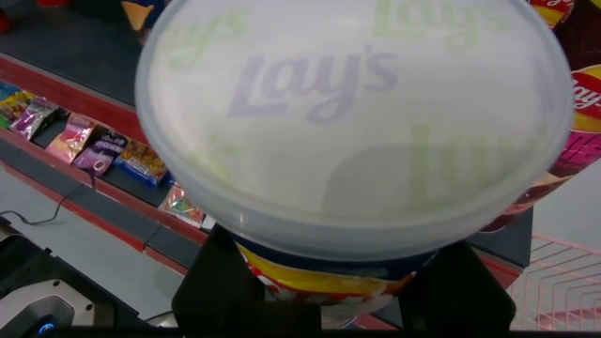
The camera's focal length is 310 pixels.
(1) Pixel (503, 232) — depth, in cm?
Solution: 28.5 cm.
(2) What's the depth to pixel (104, 120), in cm?
Solution: 42.0 cm.
(3) Between pixel (164, 217) and pixel (115, 248), which is nearer the lens?
Solution: Pixel (164, 217).
